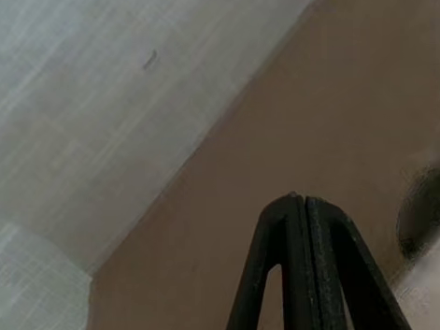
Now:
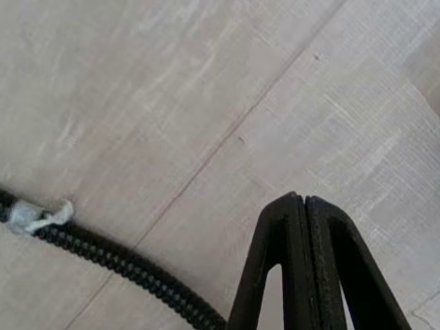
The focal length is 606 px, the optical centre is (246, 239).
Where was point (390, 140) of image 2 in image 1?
[8, 228]
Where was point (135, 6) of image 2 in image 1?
out of view
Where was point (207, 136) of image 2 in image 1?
out of view
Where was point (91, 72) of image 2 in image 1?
out of view
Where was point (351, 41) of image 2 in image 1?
out of view
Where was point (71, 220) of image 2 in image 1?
out of view
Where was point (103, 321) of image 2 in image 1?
out of view
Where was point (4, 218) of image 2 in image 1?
out of view
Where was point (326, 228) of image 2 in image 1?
on the gripper
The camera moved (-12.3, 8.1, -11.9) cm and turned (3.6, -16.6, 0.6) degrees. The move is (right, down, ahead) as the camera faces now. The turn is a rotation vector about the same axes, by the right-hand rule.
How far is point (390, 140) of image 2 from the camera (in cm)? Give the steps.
Match in image 1: (8, 228)
Lens distortion: small
With the camera's turn undone = (8, 228) rotated by (-3.6, 16.6, -0.6) degrees = (195, 267)
Disparity in x = 195 − 390 = -195 px
Pixels from centre = 195 − 246 = -51 px
Depth = (focal length × move right − pixels from centre × move ahead) ÷ disparity = (606 × (-12.3) − (-51) × (-11.9)) ÷ (-195) = (-7453.8 − 606.9) ÷ (-195) = -8060.7 ÷ (-195) = 41.3 cm
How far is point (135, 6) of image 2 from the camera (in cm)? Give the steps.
Match in image 1: out of view, so can't triangulate
Estimated depth ≈ 38.1 cm
